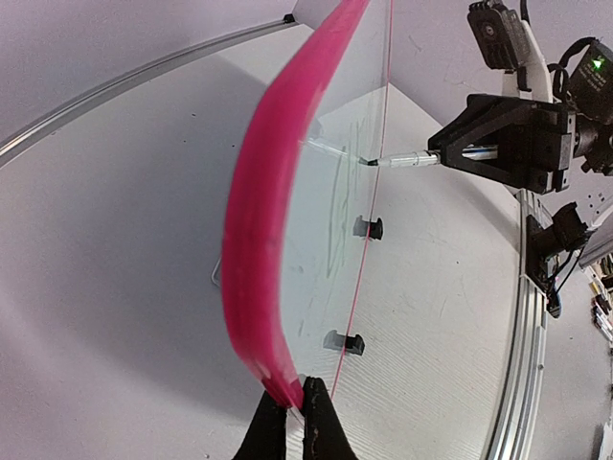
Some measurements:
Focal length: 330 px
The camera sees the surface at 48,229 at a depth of 26.1cm.
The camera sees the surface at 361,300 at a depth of 36.7cm.
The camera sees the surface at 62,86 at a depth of 32.6cm.
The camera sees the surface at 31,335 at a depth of 21.0cm.
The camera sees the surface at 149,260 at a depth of 29.3cm.
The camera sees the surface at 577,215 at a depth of 47.5cm.
